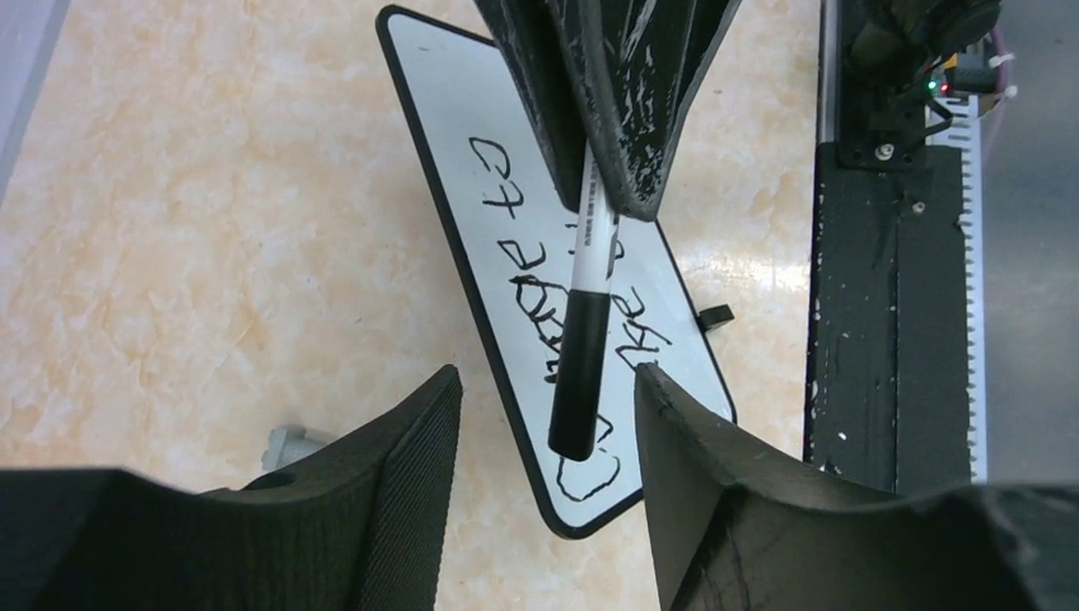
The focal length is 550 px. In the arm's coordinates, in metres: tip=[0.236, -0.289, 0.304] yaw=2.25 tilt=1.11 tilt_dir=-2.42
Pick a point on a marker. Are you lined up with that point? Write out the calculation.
Marker: at (571, 435)
Spot straight below the gripper: (548, 377)
Gap right in the picture ≈ 0.007 m
Gap up in the picture ≈ -0.016 m
Picture right, in the arm's axes = (cos(yaw), sin(yaw)) = (cos(2.25), sin(2.25)) = (-0.628, 0.778)
Picture up, in the arm's axes = (-sin(yaw), cos(yaw)) = (-0.778, -0.628)
Move = gap right × picture right + gap up × picture up = 0.007 × (-0.628, 0.778) + (-0.016) × (-0.778, -0.628) = (0.008, 0.015) m
New position = tip + move = (0.236, -0.289) + (0.008, 0.015) = (0.244, -0.274) m
Length of the move = √(0.008² + 0.015²) = 0.017 m
Lined up (within 0.02 m)? 0.017 < 0.02, so yes
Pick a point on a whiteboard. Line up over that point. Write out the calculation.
Whiteboard: at (507, 222)
Spot straight below the gripper: (548, 377)
Gap right in the picture ≈ -0.033 m
Gap up in the picture ≈ 0.100 m
Picture right, in the arm's axes = (cos(yaw), sin(yaw)) = (cos(2.25), sin(2.25)) = (-0.628, 0.778)
Picture up, in the arm's axes = (-sin(yaw), cos(yaw)) = (-0.778, -0.628)
Move = gap right × picture right + gap up × picture up = -0.033 × (-0.628, 0.778) + 0.100 × (-0.778, -0.628) = (-0.057, -0.088) m
New position = tip + move = (0.236, -0.289) + (-0.057, -0.088) = (0.179, -0.377) m
Length of the move = √((-0.057)² + (-0.088)²) = 0.105 m
Lined up before moving (within 0.02 m)? 0.105 ≥ 0.02, so no
